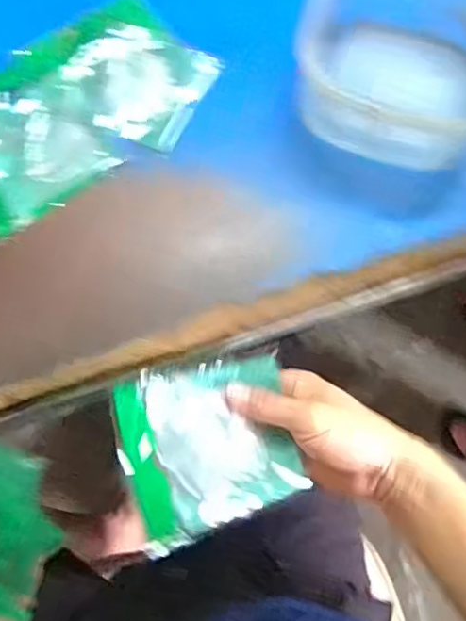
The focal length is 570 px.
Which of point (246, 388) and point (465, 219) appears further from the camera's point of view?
point (465, 219)

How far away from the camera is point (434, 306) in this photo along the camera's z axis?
121.9 centimetres

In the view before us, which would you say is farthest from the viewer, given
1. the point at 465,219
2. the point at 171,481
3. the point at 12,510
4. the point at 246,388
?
the point at 465,219

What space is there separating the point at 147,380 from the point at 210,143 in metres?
0.233

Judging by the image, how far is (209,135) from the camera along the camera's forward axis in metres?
0.505

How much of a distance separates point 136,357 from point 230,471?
108 mm

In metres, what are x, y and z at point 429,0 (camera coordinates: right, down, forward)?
(0.177, -0.281, 0.524)

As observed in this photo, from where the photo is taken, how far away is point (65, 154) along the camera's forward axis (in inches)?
18.52

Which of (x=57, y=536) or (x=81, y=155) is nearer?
(x=57, y=536)

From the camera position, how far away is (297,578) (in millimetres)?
578

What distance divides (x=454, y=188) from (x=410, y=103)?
8.6 centimetres

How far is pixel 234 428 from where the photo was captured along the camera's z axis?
407 mm

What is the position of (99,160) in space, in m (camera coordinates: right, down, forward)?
(-0.114, -0.127, 0.475)

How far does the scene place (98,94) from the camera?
48.6 centimetres

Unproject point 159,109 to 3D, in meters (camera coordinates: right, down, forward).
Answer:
(-0.064, -0.173, 0.488)

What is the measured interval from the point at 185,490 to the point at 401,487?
14.9cm

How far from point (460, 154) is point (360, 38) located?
13.7 cm

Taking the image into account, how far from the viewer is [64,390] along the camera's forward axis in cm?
41.6

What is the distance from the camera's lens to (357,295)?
45.8cm

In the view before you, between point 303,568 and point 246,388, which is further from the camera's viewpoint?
point 303,568

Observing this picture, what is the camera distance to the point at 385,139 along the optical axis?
0.523m

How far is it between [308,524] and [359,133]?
1.296 feet

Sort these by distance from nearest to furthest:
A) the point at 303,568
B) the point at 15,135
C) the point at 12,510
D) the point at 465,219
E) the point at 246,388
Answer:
the point at 12,510
the point at 246,388
the point at 15,135
the point at 465,219
the point at 303,568
